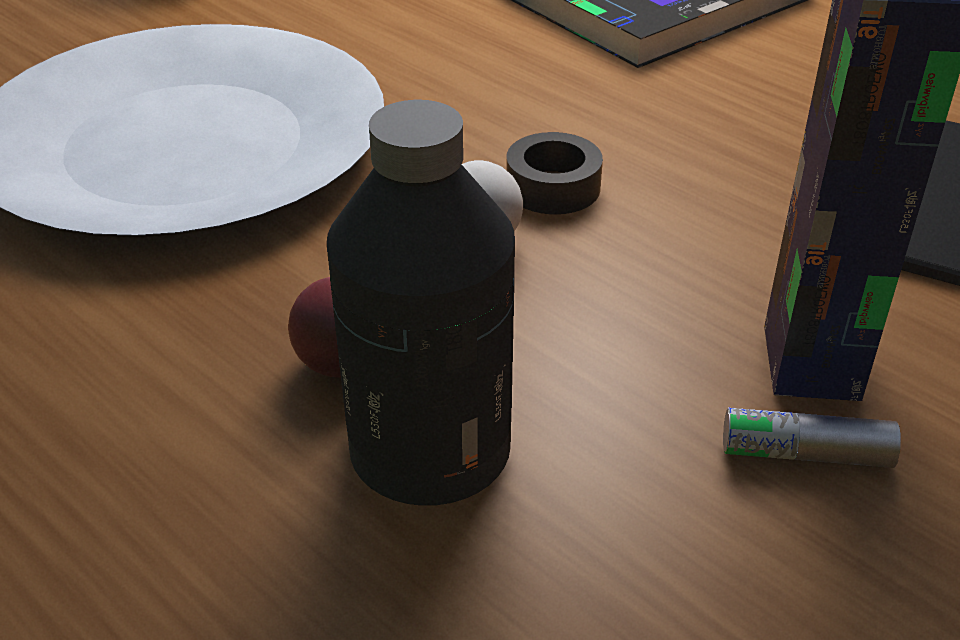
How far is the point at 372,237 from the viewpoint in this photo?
0.36m

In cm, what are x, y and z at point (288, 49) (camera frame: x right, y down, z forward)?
(-11.6, -16.4, 68.3)

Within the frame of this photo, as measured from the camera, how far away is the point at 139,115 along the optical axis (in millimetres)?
647

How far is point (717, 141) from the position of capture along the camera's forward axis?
0.63m

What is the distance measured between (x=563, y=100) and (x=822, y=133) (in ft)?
0.91

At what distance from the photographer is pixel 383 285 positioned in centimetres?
36.4

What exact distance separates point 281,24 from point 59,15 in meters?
0.15

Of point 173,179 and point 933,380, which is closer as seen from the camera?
point 933,380

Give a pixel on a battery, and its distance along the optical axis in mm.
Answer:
(812,437), 433 mm

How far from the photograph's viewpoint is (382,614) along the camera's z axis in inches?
15.37

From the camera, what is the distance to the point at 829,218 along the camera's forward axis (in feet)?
1.36

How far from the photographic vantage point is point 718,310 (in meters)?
0.52

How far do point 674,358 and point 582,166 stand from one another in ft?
0.43

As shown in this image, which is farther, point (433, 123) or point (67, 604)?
point (67, 604)

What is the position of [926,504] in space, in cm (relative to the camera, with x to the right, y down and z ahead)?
(16.9, 7.0, 42.8)

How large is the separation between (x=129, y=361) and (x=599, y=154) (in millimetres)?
256

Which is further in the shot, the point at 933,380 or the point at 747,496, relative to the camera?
the point at 933,380

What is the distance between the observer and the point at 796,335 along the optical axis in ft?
1.48
